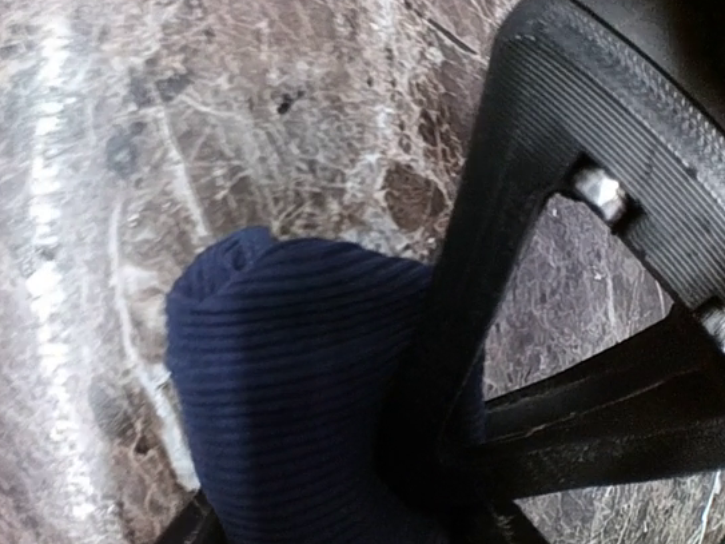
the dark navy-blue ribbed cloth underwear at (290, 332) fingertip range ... 0.048 metres
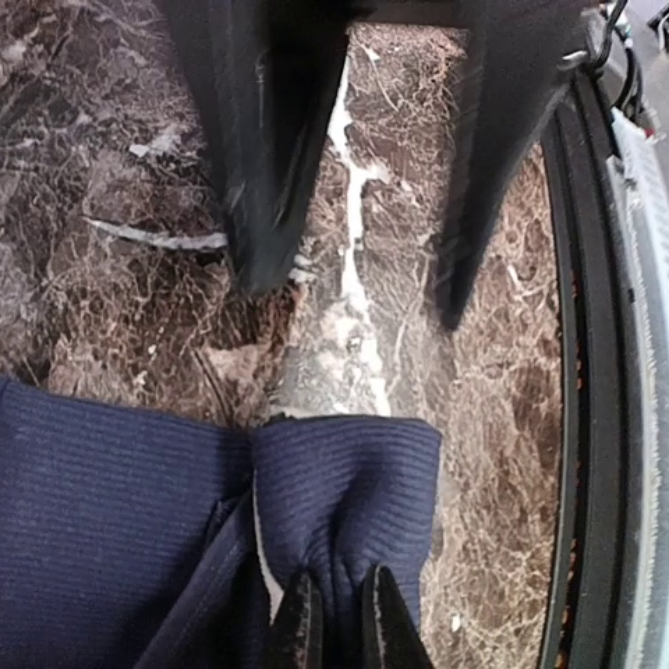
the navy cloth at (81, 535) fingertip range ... 0.063 metres
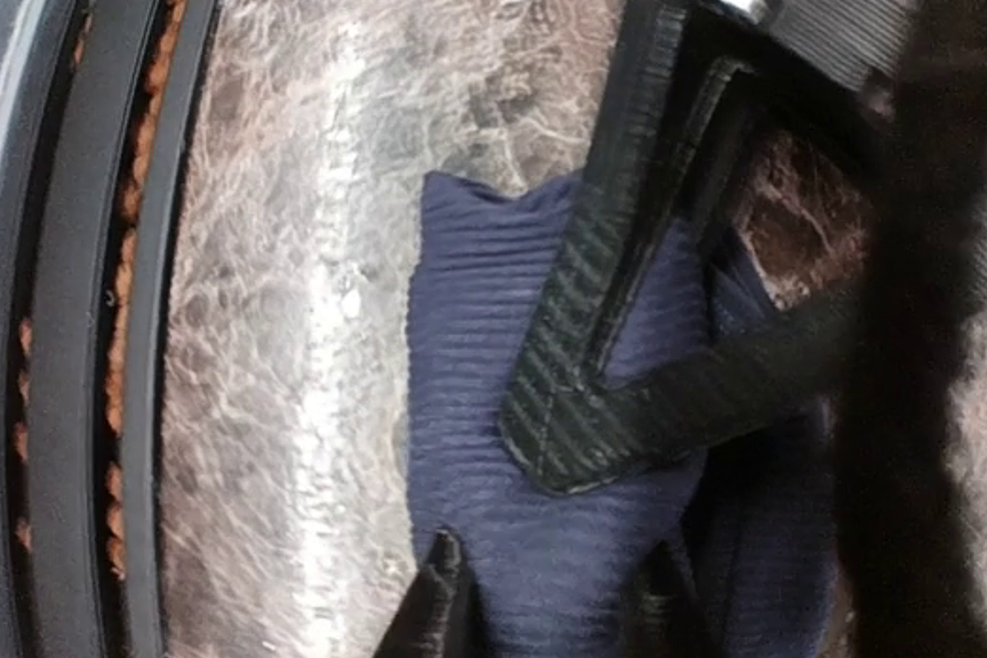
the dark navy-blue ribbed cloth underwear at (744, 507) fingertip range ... 0.037 metres
